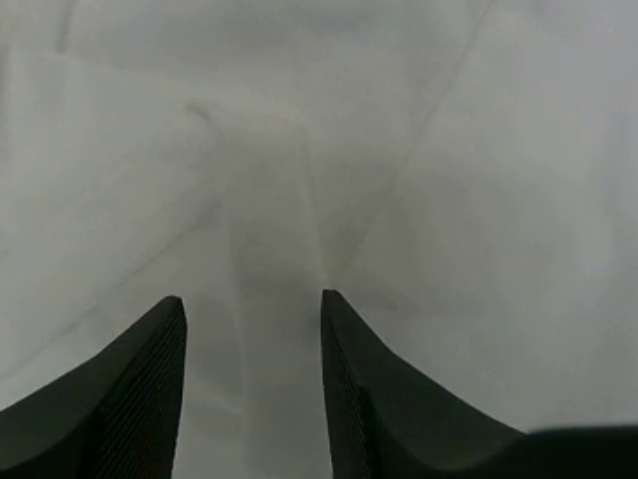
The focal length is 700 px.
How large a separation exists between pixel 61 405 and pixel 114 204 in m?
0.09

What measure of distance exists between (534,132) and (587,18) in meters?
0.02

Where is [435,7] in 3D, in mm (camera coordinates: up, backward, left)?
(49, -148, -24)

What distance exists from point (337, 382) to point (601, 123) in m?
0.07

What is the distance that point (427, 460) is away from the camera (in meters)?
0.06

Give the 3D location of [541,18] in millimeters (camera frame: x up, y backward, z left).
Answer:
(45, -143, -45)

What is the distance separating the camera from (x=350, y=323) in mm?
126

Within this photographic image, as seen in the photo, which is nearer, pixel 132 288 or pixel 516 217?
pixel 516 217

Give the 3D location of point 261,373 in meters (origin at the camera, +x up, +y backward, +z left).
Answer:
(-0.032, -0.168, 0.014)

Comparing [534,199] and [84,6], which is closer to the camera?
[534,199]

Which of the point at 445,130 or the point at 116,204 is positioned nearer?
the point at 445,130

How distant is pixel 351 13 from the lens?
0.15 meters

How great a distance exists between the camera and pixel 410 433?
0.08 meters

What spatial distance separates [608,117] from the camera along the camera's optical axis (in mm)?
142

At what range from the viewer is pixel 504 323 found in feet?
0.50

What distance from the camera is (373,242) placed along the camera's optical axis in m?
0.16

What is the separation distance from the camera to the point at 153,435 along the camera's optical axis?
113 mm

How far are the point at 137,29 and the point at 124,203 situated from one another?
43 mm

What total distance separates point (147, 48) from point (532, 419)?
0.12m

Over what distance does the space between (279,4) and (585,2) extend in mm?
64

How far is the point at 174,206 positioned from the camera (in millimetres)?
168
